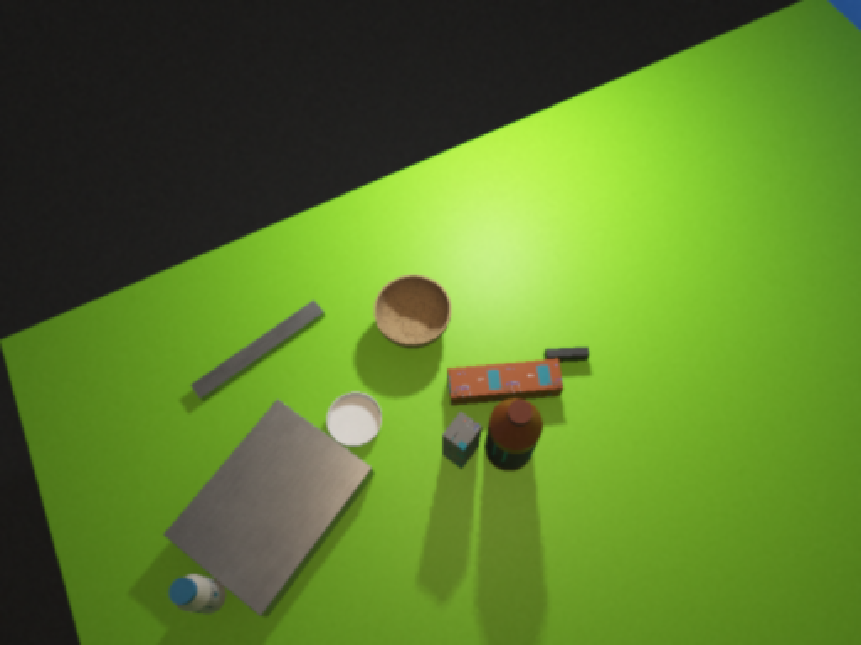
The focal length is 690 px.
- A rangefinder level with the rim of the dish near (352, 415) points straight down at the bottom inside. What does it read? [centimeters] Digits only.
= 1.3
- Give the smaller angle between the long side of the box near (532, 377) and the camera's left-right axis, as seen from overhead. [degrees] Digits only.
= 5
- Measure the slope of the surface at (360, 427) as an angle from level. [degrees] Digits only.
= 0
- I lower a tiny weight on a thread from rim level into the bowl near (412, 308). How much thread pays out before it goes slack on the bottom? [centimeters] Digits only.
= 5.6
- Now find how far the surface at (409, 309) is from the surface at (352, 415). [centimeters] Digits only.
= 19.2
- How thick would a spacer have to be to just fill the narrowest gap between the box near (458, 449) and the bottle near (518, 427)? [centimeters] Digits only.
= 0.8
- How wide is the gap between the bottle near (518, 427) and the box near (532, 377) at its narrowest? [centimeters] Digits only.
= 3.5
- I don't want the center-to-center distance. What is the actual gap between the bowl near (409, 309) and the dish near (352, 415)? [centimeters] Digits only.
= 8.5
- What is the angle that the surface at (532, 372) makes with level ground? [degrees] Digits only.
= 0
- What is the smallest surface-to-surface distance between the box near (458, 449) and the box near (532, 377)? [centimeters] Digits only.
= 4.2
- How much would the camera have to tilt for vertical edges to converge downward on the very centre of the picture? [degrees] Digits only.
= 25
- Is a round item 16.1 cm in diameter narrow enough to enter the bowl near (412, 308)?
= Nope
